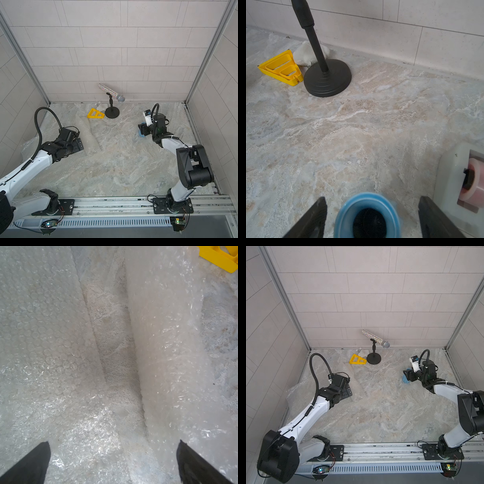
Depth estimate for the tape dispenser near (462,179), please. Approx. 16.5 cm
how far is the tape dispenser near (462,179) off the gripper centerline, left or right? Right 11.0 cm
